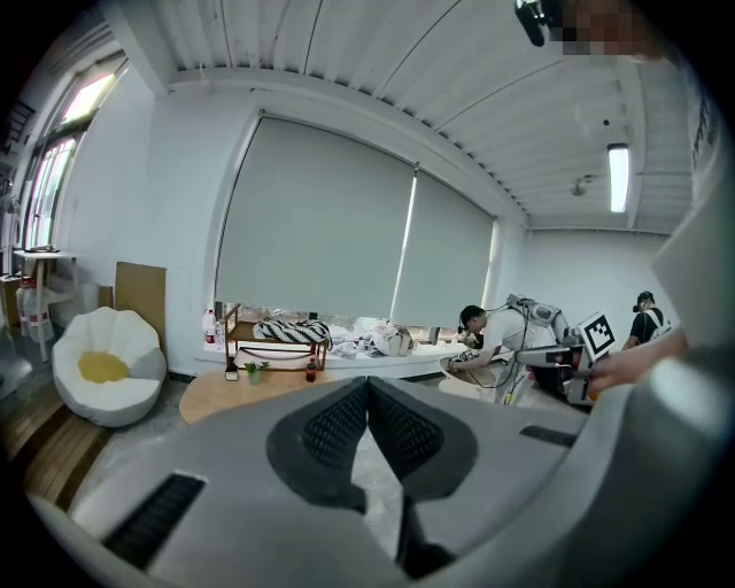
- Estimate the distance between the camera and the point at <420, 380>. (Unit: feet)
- 6.6 feet.
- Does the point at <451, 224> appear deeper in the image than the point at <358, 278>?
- Yes.
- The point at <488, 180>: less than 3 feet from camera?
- No.
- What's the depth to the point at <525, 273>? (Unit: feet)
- 8.6 feet.
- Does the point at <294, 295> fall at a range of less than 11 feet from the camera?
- Yes.
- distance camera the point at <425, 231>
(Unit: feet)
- 6.3 feet.
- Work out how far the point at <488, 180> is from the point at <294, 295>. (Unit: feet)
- 9.3 feet.
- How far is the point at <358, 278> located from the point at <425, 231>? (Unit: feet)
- 3.2 feet.
